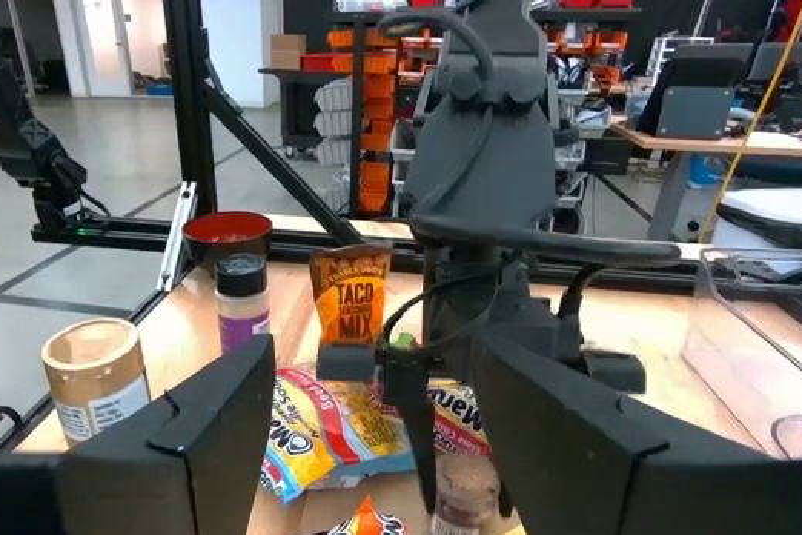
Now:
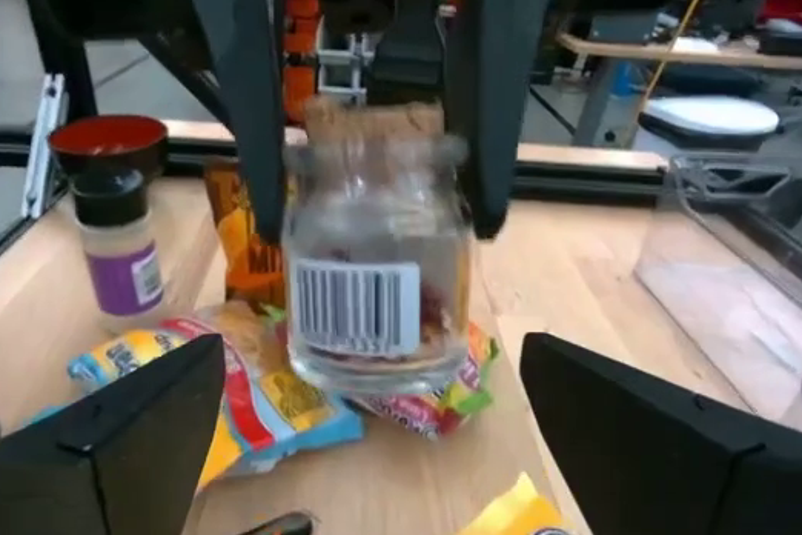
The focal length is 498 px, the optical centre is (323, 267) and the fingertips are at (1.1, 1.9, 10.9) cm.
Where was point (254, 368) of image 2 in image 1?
[344, 407]
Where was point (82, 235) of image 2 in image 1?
[217, 303]
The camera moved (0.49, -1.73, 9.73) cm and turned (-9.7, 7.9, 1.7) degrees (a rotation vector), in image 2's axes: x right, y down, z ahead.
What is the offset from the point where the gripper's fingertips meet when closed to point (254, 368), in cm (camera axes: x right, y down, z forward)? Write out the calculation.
In image 1: (344, 407)
Lens distortion: small
Corrected for the turn = (344, 407) rotated by (9.7, -7.9, -1.7) degrees = (278, 320)
Disparity in y = 320 - 368 = -48 px
Pixels from centre = 320 - 267 = 53 px
Depth = (focal length × move down - pixels from centre × move ahead) / disparity = (498 × (-1.73) - 53 × 9.73) / (-48) = (-861.54 - 515.69) / (-48) = -1377.23 / (-48) = 28.7 cm
Right of the camera = (x - centre x) × depth / focal length = (254 - 323) × 28.7 / 498 = -4.0 cm
Down from the camera = (y - centre y) × depth / focal length = (368 - 267) × 28.7 / 498 = 5.8 cm
From the fingertips = (right, down, depth) - fingertips = (-4.0, 5.8, 28.7) - (1.1, 1.9, 10.9) = (-5.1, 3.9, 17.8) cm
Between the fingers? no
